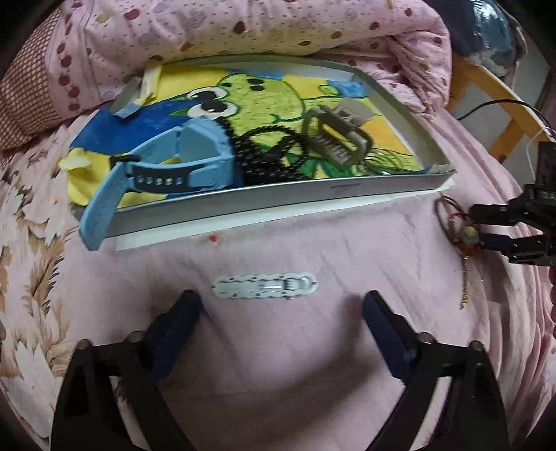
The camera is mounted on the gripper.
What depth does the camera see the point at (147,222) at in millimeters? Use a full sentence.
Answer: The depth of the point at (147,222) is 110 millimetres.
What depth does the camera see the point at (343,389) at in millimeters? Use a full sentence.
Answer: The depth of the point at (343,389) is 89 millimetres.
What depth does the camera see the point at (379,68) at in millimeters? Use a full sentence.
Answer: The depth of the point at (379,68) is 281 millimetres.
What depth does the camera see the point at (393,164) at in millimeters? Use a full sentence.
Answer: The depth of the point at (393,164) is 192 millimetres.
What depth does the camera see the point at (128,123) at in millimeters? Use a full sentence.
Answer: The depth of the point at (128,123) is 160 millimetres.
